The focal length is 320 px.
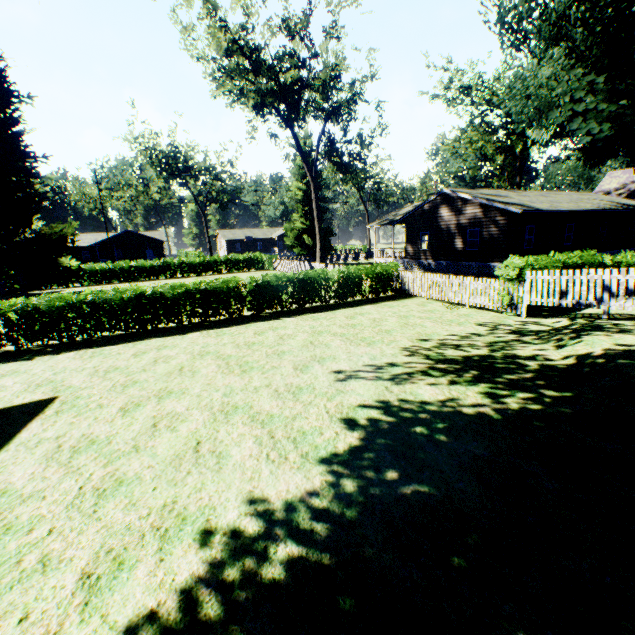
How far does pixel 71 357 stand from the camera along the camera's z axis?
10.4m

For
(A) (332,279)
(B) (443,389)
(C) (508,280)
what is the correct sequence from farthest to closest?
(A) (332,279) → (C) (508,280) → (B) (443,389)

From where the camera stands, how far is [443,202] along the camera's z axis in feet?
85.5

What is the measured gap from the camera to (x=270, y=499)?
13.8 ft

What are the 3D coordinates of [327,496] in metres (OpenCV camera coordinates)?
(0.13, 2.36, 4.22)

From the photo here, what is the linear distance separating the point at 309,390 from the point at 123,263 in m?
35.0

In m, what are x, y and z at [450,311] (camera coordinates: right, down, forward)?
(5.77, -0.26, 13.88)

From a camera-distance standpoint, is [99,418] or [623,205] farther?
[623,205]

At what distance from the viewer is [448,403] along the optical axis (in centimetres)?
637

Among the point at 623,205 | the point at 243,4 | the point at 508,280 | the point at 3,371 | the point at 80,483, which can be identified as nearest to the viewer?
the point at 80,483

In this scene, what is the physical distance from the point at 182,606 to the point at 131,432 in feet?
12.1

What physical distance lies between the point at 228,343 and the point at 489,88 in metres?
50.4

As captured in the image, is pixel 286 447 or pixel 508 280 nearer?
pixel 286 447

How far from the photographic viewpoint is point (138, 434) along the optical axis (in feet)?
19.2

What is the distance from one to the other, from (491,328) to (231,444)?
9601mm

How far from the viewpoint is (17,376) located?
9.01 meters

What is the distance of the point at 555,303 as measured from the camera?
11029mm

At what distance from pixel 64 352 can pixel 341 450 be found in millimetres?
10827

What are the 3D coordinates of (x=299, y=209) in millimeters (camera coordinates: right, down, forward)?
(-2218, -13262, 39304)

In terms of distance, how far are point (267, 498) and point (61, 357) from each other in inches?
392

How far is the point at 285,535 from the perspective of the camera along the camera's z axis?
3686mm

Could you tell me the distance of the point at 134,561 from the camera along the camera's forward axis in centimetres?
348

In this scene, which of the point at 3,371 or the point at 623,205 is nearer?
the point at 3,371
